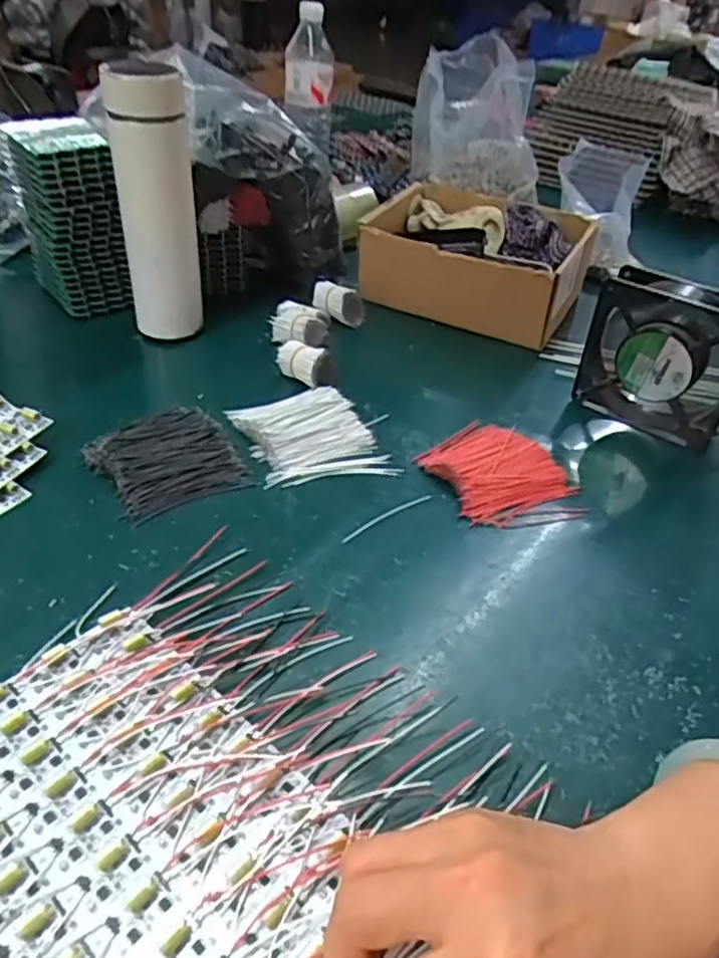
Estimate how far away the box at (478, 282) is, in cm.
72.3
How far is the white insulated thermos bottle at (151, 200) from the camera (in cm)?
58.6
